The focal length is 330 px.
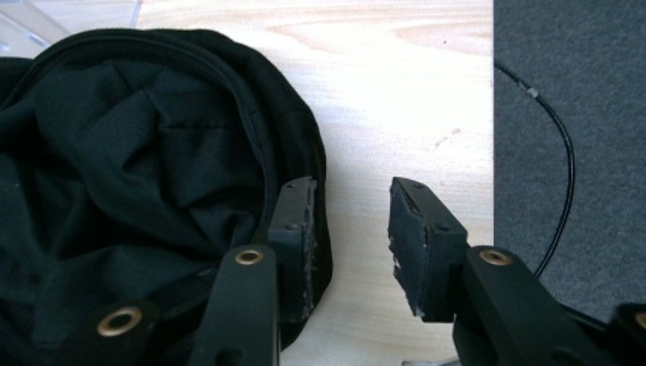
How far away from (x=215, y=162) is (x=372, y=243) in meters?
0.090

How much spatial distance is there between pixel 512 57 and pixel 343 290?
2.771 ft

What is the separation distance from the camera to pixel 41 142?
185mm

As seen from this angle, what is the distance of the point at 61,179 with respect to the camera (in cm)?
18.4

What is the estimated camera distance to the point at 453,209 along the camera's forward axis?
172 millimetres

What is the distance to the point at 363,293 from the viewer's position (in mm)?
172

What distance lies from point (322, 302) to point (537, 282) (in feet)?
0.418

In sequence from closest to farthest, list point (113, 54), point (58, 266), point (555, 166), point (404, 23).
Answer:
point (58, 266) < point (113, 54) < point (404, 23) < point (555, 166)

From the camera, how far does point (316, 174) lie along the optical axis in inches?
5.75

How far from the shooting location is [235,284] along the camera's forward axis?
0.063 metres

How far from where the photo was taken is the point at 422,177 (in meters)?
0.180

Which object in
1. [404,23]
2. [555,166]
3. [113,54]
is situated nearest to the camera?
[113,54]

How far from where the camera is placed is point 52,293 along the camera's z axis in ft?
0.437

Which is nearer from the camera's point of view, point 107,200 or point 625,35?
point 107,200

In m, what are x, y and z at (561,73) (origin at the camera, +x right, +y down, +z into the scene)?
(0.557, -0.255, 0.761)

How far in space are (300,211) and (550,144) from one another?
834 millimetres

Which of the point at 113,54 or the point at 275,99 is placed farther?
the point at 113,54

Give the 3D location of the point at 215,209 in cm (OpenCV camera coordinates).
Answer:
(-4.7, 1.2, 14.8)

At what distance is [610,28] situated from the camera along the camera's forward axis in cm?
76.4

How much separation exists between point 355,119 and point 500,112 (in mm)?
707

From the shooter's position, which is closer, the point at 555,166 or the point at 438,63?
the point at 438,63

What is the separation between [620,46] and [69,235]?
1.054 m

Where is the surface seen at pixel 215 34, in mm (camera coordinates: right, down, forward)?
(-57, -80, 176)
